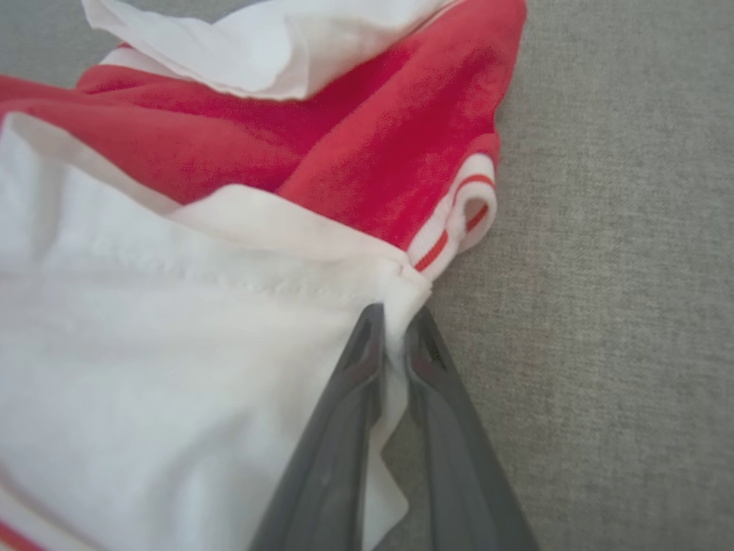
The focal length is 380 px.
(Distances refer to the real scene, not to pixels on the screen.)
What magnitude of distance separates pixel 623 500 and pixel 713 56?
0.148 m

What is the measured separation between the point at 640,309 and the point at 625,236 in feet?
0.071

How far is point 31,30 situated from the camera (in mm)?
233

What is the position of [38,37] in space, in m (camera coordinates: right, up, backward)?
(-0.183, 0.133, -0.226)

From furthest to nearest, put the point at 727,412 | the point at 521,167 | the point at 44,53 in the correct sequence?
1. the point at 44,53
2. the point at 521,167
3. the point at 727,412

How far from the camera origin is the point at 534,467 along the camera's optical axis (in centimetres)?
8.4

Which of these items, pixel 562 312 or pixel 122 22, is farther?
pixel 122 22

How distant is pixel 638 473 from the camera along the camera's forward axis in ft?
0.254

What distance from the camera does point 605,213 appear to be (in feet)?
0.338

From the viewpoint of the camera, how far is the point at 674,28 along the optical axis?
12.6 centimetres

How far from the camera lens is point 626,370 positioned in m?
0.086

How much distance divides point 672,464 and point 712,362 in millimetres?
28

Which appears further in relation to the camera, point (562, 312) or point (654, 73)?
point (654, 73)

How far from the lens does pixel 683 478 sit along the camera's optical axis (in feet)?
0.244

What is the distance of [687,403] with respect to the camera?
8.0cm

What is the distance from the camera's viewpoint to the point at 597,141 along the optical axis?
11.3 cm

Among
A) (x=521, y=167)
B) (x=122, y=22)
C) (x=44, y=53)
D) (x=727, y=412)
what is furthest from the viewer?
(x=44, y=53)

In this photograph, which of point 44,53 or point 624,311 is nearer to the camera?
point 624,311

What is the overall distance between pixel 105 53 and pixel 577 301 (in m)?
0.239

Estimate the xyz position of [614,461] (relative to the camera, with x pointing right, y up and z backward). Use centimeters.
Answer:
(5.9, -4.4, -8.0)

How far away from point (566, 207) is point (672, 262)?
0.032m

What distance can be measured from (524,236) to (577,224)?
16 millimetres

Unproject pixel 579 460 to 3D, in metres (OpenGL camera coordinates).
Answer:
(0.051, -0.045, -0.082)
